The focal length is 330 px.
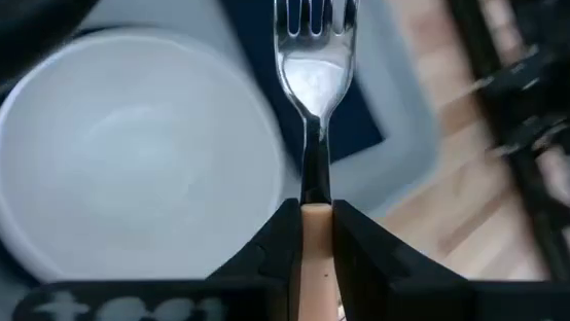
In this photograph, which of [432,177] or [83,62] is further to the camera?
[432,177]

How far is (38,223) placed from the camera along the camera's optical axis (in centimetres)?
15.7

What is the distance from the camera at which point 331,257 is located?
0.320 feet

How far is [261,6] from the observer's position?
1.049ft

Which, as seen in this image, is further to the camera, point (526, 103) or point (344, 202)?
point (526, 103)

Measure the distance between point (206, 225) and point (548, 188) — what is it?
21.47 inches

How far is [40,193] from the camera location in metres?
0.17

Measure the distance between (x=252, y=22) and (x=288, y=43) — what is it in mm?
227

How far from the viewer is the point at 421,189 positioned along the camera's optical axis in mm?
408

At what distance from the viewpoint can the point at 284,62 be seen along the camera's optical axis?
109mm

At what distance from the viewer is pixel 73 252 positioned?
0.17 metres

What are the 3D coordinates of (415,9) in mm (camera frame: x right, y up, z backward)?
(183, 212, -461)

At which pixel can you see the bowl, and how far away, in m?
(121, 155), 0.227 m

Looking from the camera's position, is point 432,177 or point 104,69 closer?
point 104,69

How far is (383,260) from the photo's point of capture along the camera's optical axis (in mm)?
67

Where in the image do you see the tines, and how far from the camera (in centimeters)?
[327,13], 10.9 centimeters

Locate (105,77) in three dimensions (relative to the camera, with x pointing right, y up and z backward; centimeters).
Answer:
(-10.4, 4.8, -19.3)

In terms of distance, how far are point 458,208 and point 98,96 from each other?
0.43m

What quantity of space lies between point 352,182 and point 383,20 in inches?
8.13
